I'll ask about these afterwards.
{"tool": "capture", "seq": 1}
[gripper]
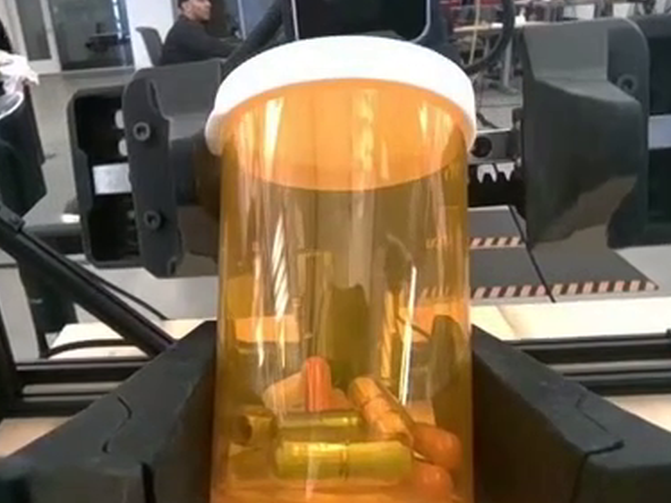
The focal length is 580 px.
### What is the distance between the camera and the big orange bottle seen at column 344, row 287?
About 86 millimetres.

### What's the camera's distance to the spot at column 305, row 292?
About 87 millimetres.

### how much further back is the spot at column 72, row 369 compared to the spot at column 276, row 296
About 492 millimetres.

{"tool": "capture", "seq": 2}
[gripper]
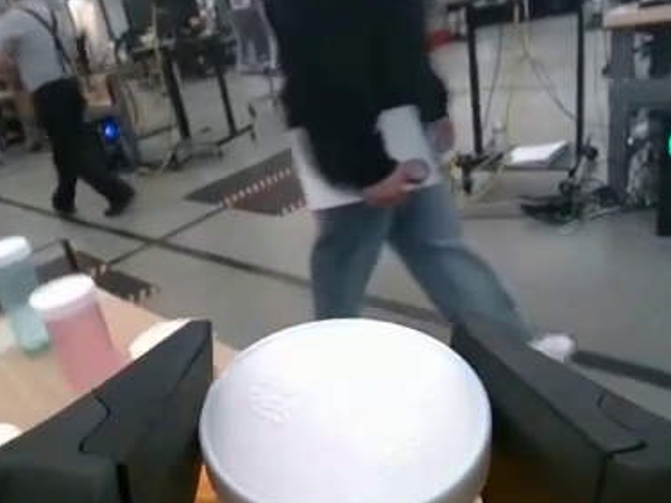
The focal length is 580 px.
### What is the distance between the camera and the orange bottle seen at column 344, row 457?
About 78 millimetres.

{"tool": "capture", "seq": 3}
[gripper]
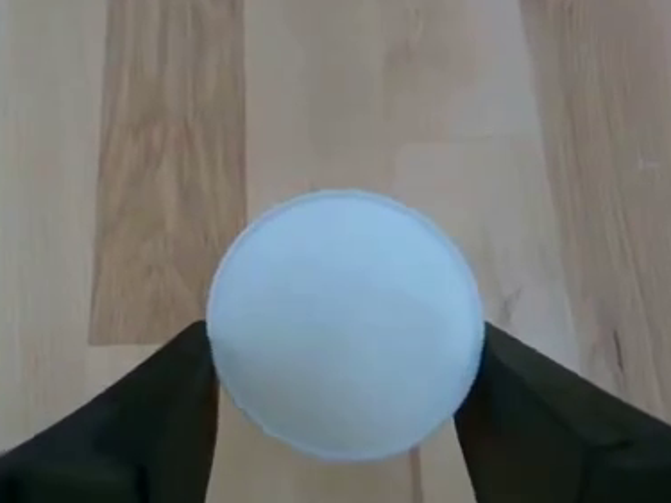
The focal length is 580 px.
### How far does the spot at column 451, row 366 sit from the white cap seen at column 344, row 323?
About 18 millimetres.

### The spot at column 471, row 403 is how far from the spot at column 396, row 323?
About 17 millimetres.

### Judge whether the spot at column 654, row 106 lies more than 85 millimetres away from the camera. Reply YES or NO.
YES.

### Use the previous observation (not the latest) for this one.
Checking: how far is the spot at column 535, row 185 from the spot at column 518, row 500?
About 2985 millimetres.

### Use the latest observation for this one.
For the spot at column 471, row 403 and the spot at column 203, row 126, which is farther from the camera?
The spot at column 203, row 126.

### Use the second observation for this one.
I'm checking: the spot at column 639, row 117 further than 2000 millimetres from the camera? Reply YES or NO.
YES.

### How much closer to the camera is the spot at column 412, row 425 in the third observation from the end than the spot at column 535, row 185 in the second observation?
2815 millimetres.

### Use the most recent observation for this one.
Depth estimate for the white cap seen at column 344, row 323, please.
About 94 millimetres.

